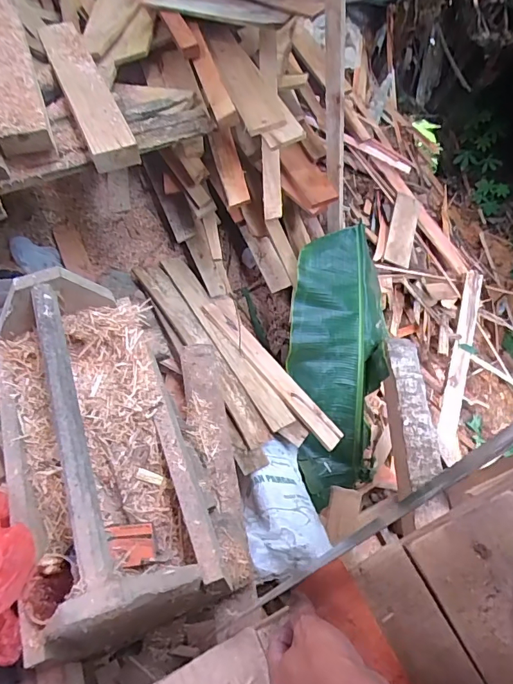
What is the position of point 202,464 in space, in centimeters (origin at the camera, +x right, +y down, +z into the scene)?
(-10.9, 25.0, 92.0)

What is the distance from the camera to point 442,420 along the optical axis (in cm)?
197.3

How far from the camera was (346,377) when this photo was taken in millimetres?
1638

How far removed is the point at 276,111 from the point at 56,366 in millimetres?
1181

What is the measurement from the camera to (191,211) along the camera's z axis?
176.4 centimetres

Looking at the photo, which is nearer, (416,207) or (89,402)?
(89,402)

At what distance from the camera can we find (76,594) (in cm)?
47.2

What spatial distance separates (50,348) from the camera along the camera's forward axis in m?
0.633

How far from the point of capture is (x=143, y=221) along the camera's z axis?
1.864m

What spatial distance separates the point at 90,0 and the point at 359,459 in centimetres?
239.8

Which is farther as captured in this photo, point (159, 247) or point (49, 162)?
point (159, 247)

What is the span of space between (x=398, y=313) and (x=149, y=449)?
145.5 centimetres

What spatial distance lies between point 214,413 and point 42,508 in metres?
0.399

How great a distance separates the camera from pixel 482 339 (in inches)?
96.30

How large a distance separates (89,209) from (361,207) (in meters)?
1.169

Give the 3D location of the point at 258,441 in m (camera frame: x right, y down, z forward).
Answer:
(0.005, 0.310, 1.409)

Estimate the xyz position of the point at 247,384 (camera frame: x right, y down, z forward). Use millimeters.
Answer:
(-29, 143, 1510)

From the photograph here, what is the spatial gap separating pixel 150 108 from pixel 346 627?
1.501 m

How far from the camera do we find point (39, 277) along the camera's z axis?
2.286 feet

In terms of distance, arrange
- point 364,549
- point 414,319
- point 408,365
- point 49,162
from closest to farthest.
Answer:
1. point 49,162
2. point 408,365
3. point 364,549
4. point 414,319

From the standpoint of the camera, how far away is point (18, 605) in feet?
1.823

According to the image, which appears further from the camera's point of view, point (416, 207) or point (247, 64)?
point (416, 207)

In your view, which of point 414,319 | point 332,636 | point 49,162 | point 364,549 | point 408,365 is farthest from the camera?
point 414,319
